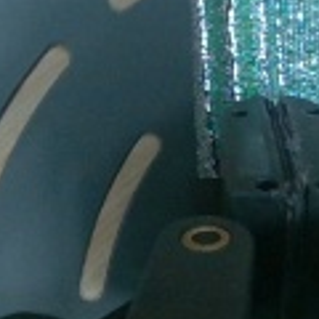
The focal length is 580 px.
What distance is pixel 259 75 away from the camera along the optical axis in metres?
0.123

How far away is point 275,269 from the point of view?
0.270ft

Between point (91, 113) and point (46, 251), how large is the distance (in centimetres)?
4.6

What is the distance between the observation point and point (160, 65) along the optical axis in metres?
0.194

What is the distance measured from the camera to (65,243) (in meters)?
0.188

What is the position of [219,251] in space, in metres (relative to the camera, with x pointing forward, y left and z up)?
(0.072, -0.008, -0.011)

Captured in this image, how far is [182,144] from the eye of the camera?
0.644ft

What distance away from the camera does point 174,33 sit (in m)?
0.194

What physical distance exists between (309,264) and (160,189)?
115mm

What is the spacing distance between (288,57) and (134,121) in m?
0.072

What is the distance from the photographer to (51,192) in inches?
7.34

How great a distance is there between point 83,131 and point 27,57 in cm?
2.9

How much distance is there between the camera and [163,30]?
0.193 meters

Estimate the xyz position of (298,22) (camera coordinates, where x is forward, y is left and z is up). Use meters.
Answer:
(0.135, -0.034, 0.033)

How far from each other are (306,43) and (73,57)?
0.080 m

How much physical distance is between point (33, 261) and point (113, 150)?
42 millimetres

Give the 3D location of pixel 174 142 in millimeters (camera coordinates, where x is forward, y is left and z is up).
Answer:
(196, -5, 6)

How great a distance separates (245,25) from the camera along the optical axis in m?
0.116
